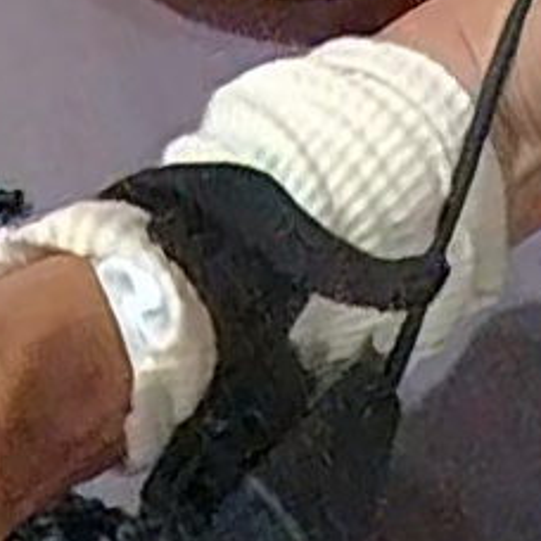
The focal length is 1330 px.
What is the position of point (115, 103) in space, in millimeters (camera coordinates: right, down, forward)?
(-73, -78, 628)

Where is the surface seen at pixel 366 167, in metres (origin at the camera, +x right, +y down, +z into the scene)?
(0.023, -0.024, 0.316)

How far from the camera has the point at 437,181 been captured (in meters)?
0.331

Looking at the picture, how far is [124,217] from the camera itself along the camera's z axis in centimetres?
26.1

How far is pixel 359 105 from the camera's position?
32.5 centimetres

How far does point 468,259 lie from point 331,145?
56 millimetres

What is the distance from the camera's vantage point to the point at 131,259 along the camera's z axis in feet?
0.818

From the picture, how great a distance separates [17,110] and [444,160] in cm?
32.1

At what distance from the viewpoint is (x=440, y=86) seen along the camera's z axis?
33.7 cm

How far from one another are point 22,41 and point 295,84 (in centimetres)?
35.3

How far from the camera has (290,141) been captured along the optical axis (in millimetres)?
308

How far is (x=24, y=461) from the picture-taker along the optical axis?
8.94 inches

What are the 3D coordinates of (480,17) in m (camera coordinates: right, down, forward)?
(0.055, -0.066, 0.348)

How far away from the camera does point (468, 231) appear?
13.45 inches

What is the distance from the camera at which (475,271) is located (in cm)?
35.2
